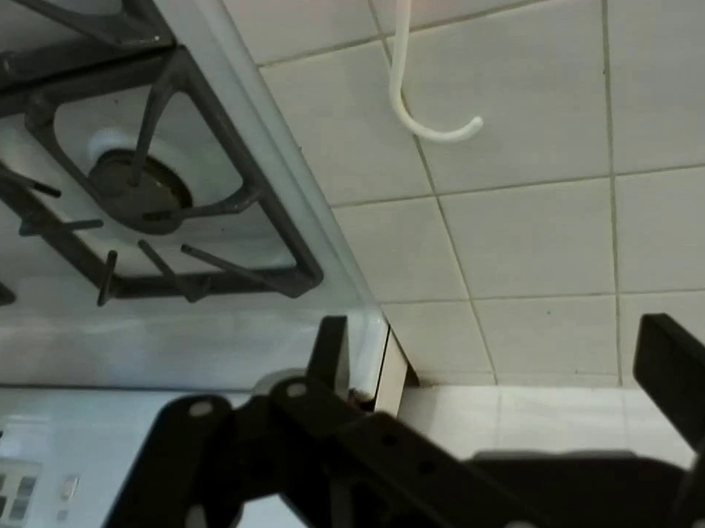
Q1. Based on this photo, what's the distance between the point at <62, 56> and the point at <649, 158> in cm?
A1. 37.5 cm

Q2. How much more depth does the point at <600, 444> have than the point at <515, 95> in cm?
A2. 16.0 cm

Q3. If I'm looking through this camera, how far away is the point at <652, 157> in cm?
A3. 30.2 cm

Q4. Is the point at <522, 317> or the point at <699, 254> the nearer one?
A4. the point at <699, 254>

Q5. What's the distance from my viewpoint to the point at <62, 56> in cm?
A5. 36.9 cm

Q6. what depth is the point at <649, 158> at
(Unit: cm)
A6. 30.3 cm

